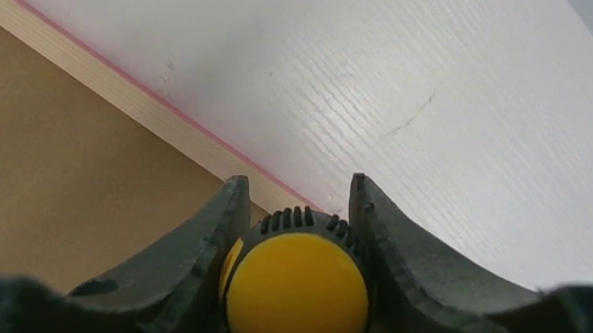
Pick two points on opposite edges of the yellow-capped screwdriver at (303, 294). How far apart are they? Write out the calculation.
True span ≈ 2.7 cm
Opposite edges: (223, 313), (371, 279)
Apparent span = sqrt((371 - 223)^2 + (313 - 279)^2) = 152 px
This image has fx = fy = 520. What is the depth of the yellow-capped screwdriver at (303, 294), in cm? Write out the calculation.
Depth = focal length * true span / apparent span = 520 * 2.7 / 152 = 9.2 cm
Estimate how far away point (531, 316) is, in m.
0.039
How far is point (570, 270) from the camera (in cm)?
29.7
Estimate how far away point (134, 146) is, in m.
0.259
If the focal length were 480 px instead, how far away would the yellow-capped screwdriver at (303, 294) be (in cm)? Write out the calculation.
Depth = focal length * true span / apparent span = 480 * 2.7 / 152 = 8.5 cm
